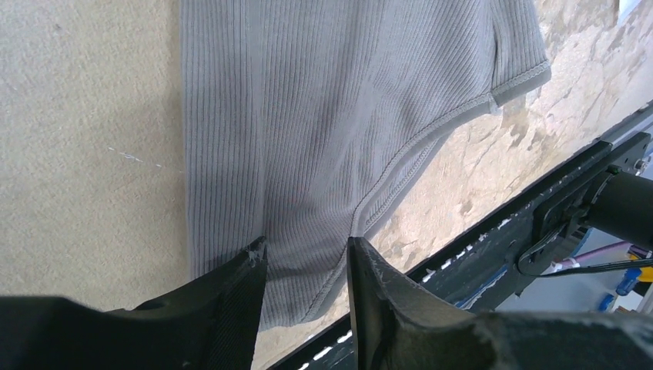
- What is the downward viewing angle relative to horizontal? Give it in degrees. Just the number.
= 50
